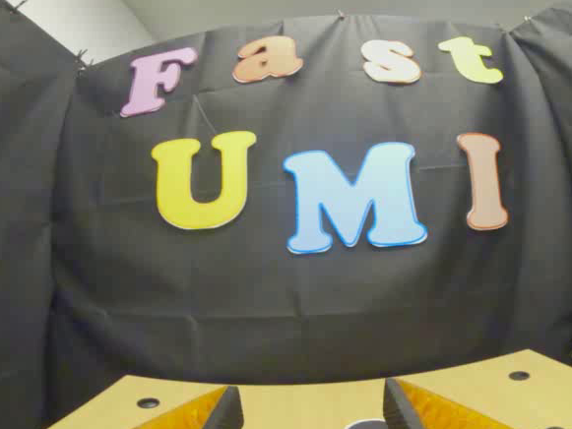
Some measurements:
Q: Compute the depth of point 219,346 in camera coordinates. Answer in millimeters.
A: around 927 millimeters
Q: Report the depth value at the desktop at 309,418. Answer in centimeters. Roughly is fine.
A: around 56 centimeters
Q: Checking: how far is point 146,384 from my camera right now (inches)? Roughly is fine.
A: around 29 inches
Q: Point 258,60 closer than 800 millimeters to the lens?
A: nope
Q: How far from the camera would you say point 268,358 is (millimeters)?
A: around 902 millimeters
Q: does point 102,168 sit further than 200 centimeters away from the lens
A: nope
